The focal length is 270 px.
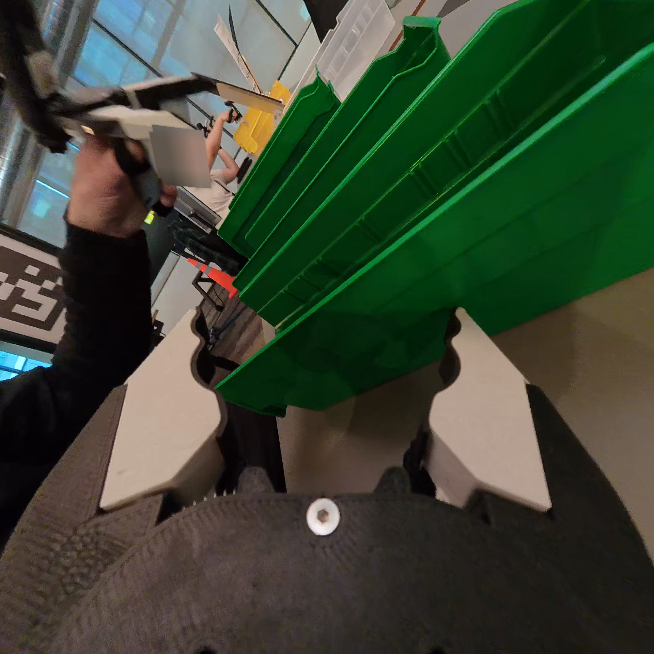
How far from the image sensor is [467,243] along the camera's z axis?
10.5 cm

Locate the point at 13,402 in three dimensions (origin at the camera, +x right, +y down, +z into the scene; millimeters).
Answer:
(-408, 98, 357)

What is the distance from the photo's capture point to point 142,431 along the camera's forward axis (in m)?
0.068

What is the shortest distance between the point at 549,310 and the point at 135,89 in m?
0.438

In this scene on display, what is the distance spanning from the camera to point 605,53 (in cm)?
12.2

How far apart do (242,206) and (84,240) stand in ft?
0.718

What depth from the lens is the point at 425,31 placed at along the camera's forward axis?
0.197m

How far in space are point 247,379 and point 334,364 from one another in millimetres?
62

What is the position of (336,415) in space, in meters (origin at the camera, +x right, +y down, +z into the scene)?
(0.008, 0.078, 0.243)

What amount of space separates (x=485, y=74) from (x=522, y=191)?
93 mm

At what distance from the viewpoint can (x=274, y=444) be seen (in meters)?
0.324

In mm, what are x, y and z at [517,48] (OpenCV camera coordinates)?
(88, -129, 127)

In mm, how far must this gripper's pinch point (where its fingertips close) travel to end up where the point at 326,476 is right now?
152

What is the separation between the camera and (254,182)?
1.409 feet

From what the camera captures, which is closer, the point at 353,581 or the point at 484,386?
the point at 353,581

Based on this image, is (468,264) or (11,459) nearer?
(468,264)

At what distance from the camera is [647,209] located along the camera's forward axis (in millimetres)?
96

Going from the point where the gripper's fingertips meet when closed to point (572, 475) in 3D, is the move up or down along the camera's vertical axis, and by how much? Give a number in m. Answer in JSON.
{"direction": "down", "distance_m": 0.047}

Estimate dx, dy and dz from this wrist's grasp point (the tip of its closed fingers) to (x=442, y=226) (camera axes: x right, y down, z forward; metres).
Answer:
(0.041, -0.021, -0.055)

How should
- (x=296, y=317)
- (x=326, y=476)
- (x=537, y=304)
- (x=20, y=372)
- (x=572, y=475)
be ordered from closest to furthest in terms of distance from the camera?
1. (x=572, y=475)
2. (x=537, y=304)
3. (x=326, y=476)
4. (x=296, y=317)
5. (x=20, y=372)

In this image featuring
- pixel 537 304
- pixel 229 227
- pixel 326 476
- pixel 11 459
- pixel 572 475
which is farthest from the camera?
pixel 229 227

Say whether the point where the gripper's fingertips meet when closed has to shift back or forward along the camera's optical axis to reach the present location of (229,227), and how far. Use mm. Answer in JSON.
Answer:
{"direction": "forward", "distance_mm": 323}

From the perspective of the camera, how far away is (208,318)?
4466mm

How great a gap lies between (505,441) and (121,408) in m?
0.100

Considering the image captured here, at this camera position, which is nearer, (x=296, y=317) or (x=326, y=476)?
(x=326, y=476)

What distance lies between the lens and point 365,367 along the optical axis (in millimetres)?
188
